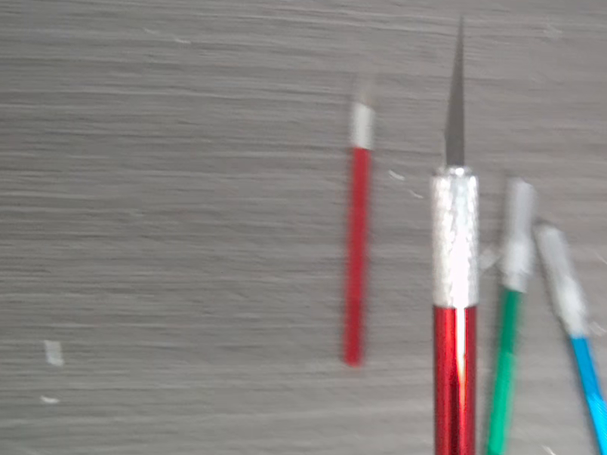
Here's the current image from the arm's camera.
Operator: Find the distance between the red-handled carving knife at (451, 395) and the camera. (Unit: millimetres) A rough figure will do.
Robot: approximately 75 millimetres
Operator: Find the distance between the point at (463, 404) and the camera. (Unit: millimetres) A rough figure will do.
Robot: approximately 75 millimetres
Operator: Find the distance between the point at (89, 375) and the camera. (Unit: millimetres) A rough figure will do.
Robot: approximately 238 millimetres
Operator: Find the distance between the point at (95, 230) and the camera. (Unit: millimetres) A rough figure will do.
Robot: approximately 257 millimetres
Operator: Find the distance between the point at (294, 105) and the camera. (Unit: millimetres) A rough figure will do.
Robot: approximately 260 millimetres
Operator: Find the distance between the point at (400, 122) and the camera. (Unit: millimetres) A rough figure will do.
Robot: approximately 250 millimetres
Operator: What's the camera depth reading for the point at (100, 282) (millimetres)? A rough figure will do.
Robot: approximately 249 millimetres
